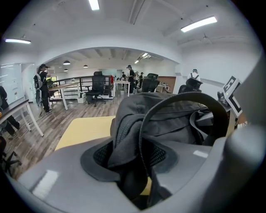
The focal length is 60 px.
<question>how far apart the point at (122, 69) and the point at (124, 70)
In m, please. Answer in a sentence.</question>
<answer>The actual distance between the point at (122, 69) and the point at (124, 70) is close to 0.18 meters.</answer>
<question>Depth to the point at (184, 74), please. In m, please. Answer in a sentence.</question>
<answer>The z-distance from the camera to the point at (184, 74) is 2.54 meters.</answer>
<question>Report the depth value at the point at (102, 59). In m, please. Answer in a sentence.</question>
<answer>Relative to the camera, the point at (102, 59) sits at a depth of 4.41 meters.</answer>
<question>So is the point at (122, 69) further from the camera than 10 meters, would you say? Reply YES or NO.</question>
<answer>NO</answer>
<question>How much distance separates the camera from the point at (107, 81), in m? Answer in a sentence.</question>
<answer>The point at (107, 81) is at a depth of 2.47 meters.</answer>
<question>I'm wondering how far the point at (102, 59) is from the point at (98, 69). In m, please. Answer in a sentence.</question>
<answer>From the point at (98, 69) to the point at (102, 59) it is 0.94 meters.</answer>
<question>Let me check the distance from the point at (184, 74) to the point at (107, 81). In m, please. Answer in a sentence.</question>
<answer>A string stretched from the point at (184, 74) to the point at (107, 81) would measure 3.88 meters.</answer>
